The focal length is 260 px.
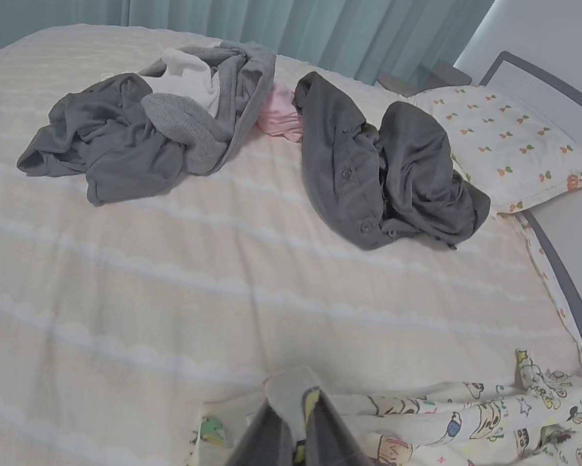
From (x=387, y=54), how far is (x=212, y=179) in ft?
4.602

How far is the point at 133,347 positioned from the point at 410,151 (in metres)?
0.388

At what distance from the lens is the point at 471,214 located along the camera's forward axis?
334 millimetres

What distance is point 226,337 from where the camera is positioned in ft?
0.637

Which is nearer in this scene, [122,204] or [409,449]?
[409,449]

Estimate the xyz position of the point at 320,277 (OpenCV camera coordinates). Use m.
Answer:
(0.031, 0.047, 0.266)

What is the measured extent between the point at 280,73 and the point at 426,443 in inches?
34.21

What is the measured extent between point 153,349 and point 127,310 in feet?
0.131

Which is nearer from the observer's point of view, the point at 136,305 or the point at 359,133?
the point at 136,305

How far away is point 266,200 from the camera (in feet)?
1.050

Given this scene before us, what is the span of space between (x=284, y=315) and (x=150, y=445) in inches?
5.89

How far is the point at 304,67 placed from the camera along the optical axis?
852 millimetres

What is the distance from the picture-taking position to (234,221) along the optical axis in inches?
11.05

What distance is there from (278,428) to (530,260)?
0.759m

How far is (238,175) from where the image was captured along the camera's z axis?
335 millimetres

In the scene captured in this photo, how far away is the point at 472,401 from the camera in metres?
0.198

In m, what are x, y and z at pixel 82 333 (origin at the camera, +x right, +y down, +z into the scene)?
(-0.165, 0.075, 0.158)

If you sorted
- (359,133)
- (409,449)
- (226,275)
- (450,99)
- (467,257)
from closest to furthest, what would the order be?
(409,449), (226,275), (359,133), (467,257), (450,99)

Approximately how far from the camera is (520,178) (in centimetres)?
53.5

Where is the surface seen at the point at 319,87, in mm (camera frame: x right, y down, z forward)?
(45, -238, 388)

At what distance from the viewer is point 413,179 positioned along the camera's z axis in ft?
1.080

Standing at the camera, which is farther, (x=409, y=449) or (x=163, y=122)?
(x=163, y=122)

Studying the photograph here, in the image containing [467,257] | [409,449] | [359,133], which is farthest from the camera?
[467,257]
